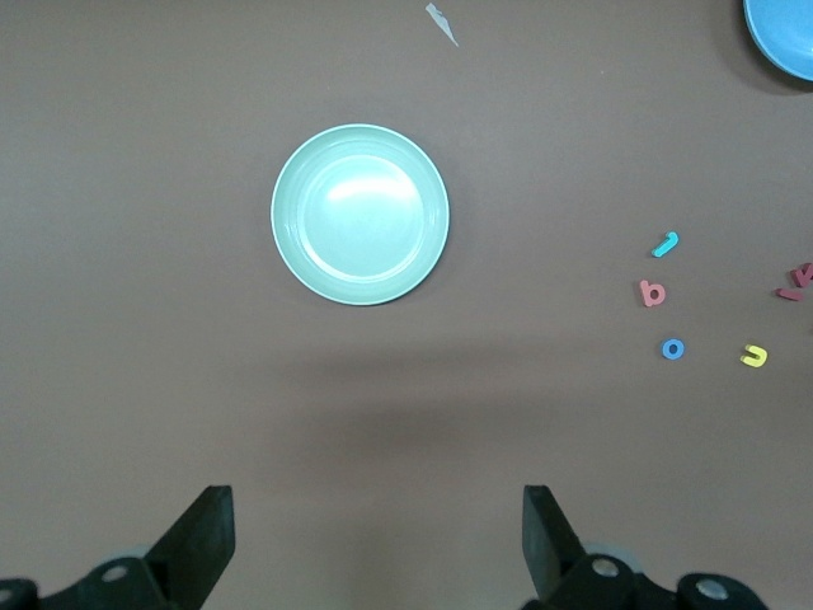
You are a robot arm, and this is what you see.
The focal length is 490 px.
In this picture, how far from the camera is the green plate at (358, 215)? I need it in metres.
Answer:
0.562 meters
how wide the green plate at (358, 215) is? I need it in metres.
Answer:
0.199 meters
